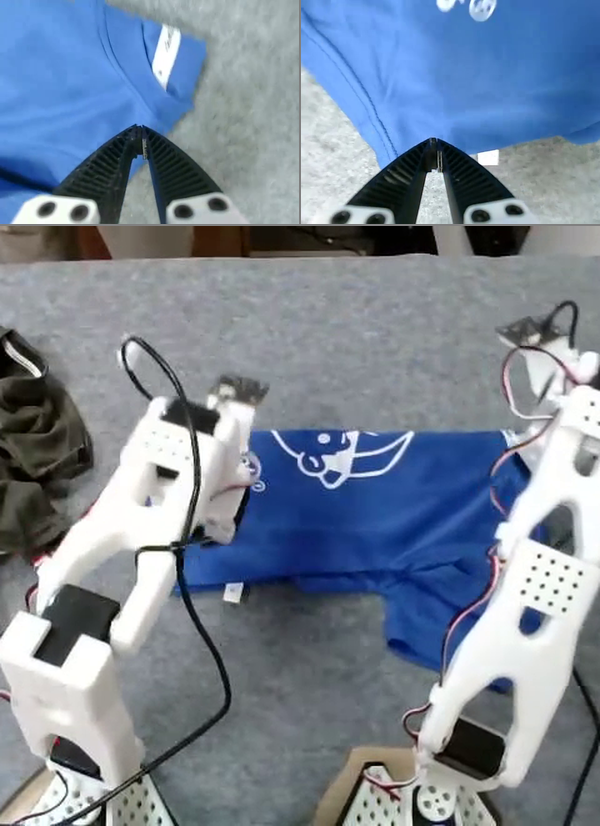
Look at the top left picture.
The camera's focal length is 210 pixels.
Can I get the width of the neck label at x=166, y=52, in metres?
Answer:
0.014 metres
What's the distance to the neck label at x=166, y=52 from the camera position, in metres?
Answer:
0.135 metres
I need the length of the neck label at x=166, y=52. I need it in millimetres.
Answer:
35 millimetres
